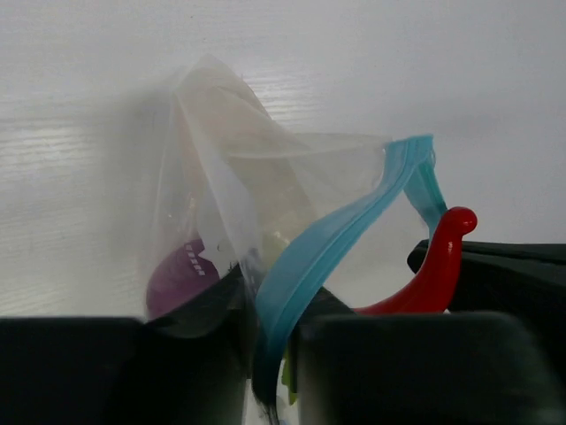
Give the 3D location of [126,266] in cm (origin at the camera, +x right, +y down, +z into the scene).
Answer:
(-10.9, 3.3, 23.6)

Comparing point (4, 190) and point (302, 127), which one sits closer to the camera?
point (4, 190)

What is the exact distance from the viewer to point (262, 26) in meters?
0.24

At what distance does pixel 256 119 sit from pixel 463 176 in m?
0.24

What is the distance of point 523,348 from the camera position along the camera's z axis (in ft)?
0.11

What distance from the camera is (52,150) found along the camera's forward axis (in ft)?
0.67

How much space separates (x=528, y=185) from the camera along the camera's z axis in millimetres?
416

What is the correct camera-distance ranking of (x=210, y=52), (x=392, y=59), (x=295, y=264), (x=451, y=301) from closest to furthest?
(x=295, y=264) < (x=451, y=301) < (x=210, y=52) < (x=392, y=59)

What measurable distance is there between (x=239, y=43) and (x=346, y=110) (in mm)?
100

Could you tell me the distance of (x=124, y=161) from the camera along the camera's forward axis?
0.22m

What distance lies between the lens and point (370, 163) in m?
0.31

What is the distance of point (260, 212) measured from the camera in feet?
0.89

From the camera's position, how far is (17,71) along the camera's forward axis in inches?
7.49

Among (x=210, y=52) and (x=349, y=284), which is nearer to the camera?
(x=210, y=52)

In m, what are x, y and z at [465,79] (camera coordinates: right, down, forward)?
(0.177, -0.135, 0.336)

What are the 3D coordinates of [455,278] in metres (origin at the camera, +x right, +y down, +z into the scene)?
(0.070, 0.025, 0.141)

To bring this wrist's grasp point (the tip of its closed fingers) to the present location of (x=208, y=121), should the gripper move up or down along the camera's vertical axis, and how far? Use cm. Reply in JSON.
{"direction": "up", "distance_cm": 8.3}

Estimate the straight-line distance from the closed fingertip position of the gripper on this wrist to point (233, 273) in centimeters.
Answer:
3.9

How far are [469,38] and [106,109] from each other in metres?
0.33

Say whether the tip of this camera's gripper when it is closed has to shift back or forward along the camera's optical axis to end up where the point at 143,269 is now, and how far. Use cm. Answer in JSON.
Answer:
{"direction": "forward", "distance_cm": 9.2}

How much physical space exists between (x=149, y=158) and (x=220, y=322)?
185 mm

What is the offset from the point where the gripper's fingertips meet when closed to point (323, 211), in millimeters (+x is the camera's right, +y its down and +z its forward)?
(38, -22, 147)

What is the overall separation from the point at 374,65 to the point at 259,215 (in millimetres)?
159

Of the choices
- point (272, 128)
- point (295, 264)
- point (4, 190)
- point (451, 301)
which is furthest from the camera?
point (272, 128)

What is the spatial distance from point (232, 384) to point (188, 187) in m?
0.18

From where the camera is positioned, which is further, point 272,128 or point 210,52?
point 272,128

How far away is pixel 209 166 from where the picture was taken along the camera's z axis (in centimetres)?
24.6
